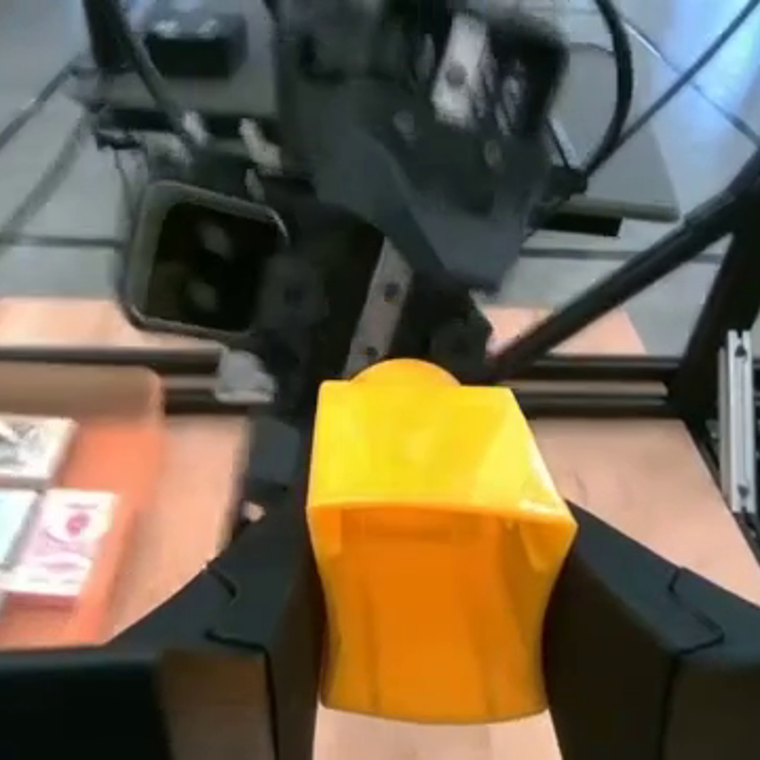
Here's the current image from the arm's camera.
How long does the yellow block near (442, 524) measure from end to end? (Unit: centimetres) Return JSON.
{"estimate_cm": 5.1}
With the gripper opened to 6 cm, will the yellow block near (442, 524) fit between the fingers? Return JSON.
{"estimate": true}
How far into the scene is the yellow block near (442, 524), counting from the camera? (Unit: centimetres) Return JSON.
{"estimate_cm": 8.3}
